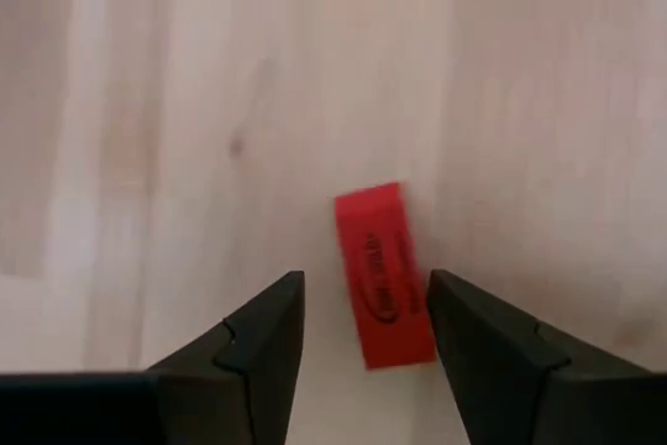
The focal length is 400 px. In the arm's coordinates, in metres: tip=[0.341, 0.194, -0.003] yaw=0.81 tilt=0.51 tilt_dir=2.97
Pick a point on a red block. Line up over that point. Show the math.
Red block: at (383, 276)
Where the gripper would land: (373, 288)
Error right in the picture ≈ 0.003 m
Error up in the picture ≈ 0.003 m
Picture right, in the arm's axes = (cos(yaw), sin(yaw)) = (cos(0.81), sin(0.81)) = (0.689, 0.724)
Picture up, in the arm's axes = (-sin(yaw), cos(yaw)) = (-0.724, 0.689)
Move = error right × picture right + error up × picture up = 0.003 × (0.689, 0.724) + 0.003 × (-0.724, 0.689) = (0.000, 0.004) m
Goal = tip + move = (0.341, 0.194) + (0.000, 0.004) = (0.341, 0.198) m
Length of the move = √(0.000² + 0.004²) = 0.004 m
Lined up before the move (within 0.02 m)? 0.004 < 0.02, so yes
